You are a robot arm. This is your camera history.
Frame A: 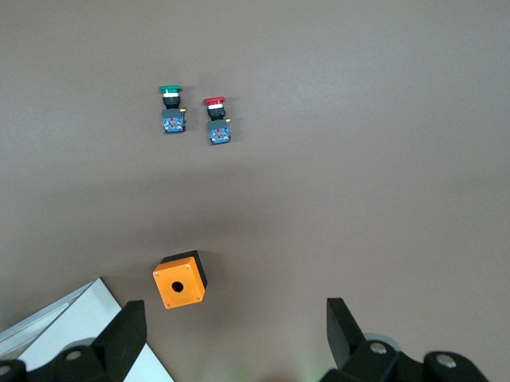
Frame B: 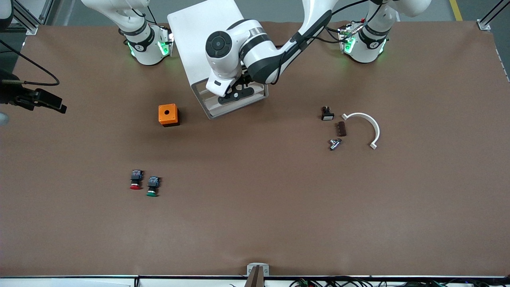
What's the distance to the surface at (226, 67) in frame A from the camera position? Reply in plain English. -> 53.7 cm, roughly.
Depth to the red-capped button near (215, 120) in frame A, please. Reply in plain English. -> That's 53.6 cm.
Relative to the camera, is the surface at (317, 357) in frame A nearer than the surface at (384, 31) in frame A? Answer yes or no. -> no
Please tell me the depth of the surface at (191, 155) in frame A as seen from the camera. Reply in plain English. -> I'd estimate 57.2 cm.
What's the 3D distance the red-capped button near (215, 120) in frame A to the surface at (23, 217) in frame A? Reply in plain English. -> The distance is about 43.3 cm.
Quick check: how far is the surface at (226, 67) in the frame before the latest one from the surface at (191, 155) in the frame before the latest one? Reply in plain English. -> Just about 16.8 cm.
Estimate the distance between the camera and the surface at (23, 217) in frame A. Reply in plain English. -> About 60.4 cm.
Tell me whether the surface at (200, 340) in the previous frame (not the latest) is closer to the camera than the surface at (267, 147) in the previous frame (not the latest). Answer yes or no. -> no
